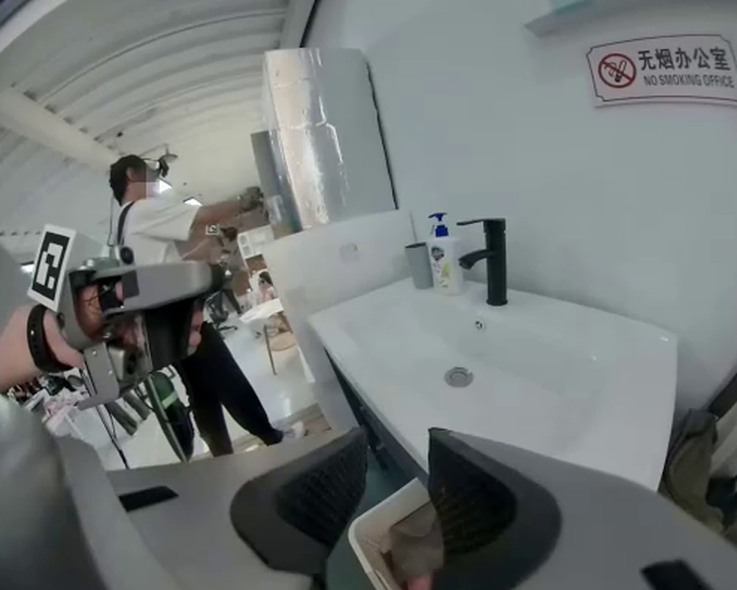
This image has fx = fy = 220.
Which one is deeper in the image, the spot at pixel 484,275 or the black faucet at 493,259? spot at pixel 484,275
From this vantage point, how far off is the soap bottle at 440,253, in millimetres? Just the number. 520
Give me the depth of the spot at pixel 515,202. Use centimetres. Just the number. 42.2
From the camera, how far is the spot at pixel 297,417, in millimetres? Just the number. 1557
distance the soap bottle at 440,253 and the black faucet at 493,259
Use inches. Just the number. 5.4
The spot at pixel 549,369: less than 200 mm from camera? no
